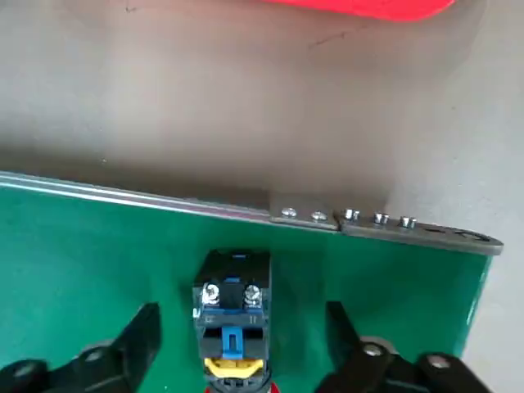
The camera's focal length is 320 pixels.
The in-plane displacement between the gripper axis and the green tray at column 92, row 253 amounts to 80 millimeters to the left and 25 millimeters up.
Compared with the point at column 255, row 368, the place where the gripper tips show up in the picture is higher.
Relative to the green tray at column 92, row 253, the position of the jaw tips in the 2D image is lower.
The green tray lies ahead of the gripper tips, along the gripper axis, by 10 millimeters.
